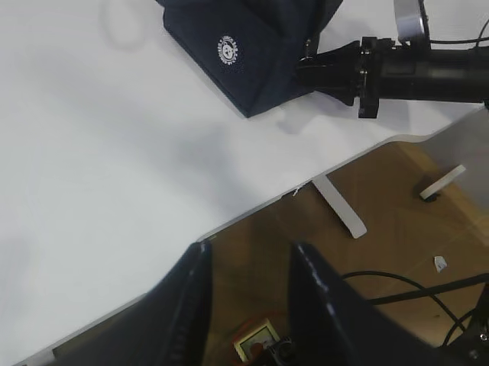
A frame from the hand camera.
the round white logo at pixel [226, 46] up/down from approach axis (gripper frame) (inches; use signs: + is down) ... -2.0
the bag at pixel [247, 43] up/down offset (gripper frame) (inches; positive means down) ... -2.1
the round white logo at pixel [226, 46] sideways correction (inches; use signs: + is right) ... -1.1
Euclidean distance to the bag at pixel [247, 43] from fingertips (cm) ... 36.9
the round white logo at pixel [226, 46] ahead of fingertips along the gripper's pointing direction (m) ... 0.388
